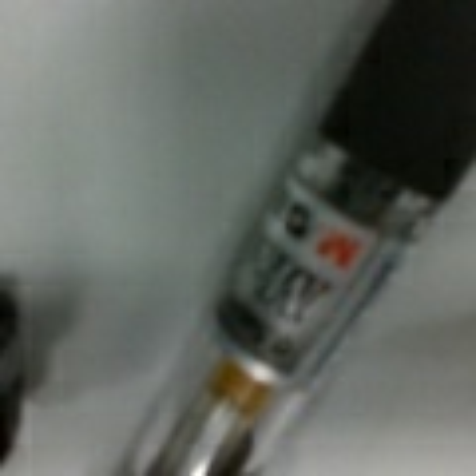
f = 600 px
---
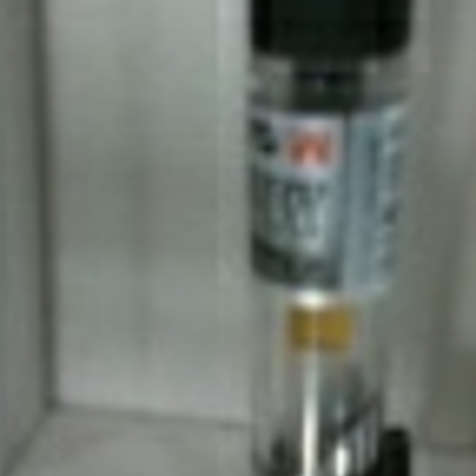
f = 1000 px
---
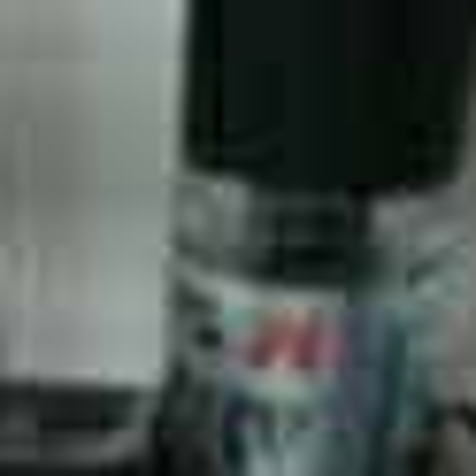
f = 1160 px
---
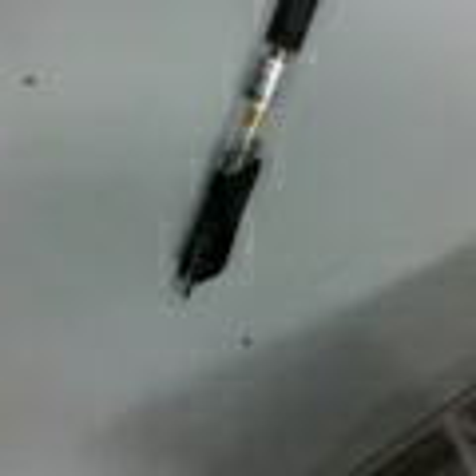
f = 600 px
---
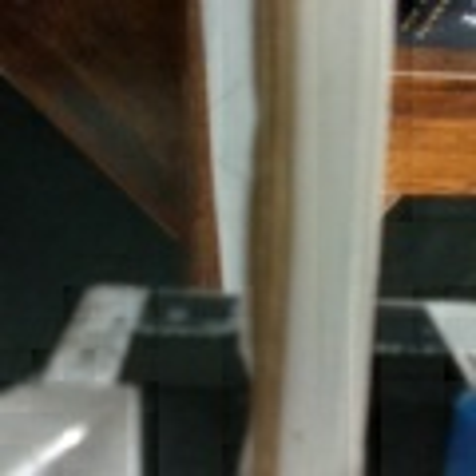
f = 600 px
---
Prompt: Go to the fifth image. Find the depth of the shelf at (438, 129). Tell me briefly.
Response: The camera is 29.9 centimeters from the shelf at (438, 129).

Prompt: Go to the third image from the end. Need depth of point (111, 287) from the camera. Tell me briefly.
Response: Around 12.3 centimeters.

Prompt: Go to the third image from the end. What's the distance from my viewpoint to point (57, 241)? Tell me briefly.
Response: The camera is 12.1 centimeters from point (57, 241).

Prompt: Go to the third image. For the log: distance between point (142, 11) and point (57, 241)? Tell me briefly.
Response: About 2.6 centimeters apart.

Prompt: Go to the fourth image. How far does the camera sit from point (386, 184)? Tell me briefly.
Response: That's 21.4 centimeters.

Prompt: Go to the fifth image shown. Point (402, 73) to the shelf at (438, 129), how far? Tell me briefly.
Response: I'd say 5.8 centimeters.

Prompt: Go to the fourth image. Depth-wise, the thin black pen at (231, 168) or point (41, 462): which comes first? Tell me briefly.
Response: Should be the thin black pen at (231, 168).

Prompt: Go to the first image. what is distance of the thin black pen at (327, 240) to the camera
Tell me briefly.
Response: Somewhere near 4.5 centimeters.

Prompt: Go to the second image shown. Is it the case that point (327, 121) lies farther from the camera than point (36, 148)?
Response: No.

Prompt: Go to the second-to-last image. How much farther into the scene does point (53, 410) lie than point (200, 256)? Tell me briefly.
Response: Point (53, 410) sits 4.0 centimeters further back.

